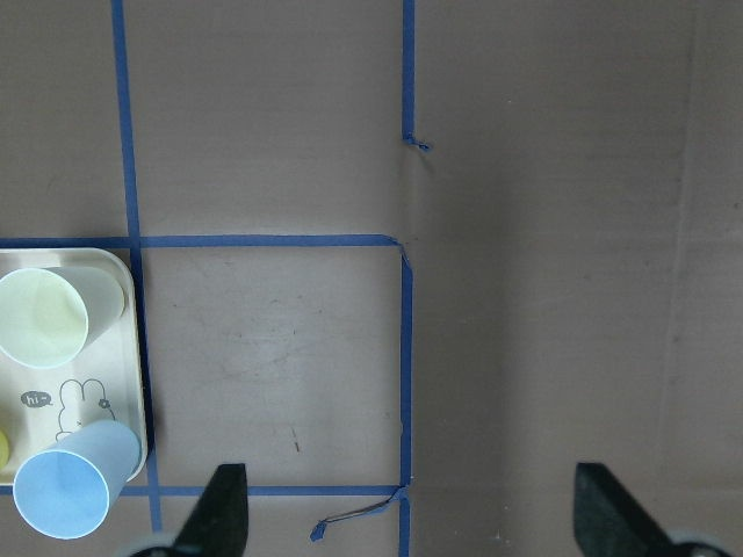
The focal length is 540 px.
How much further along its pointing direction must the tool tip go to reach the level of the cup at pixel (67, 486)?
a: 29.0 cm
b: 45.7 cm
a
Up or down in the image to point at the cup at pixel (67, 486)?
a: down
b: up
a
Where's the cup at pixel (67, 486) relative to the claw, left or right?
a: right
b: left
b
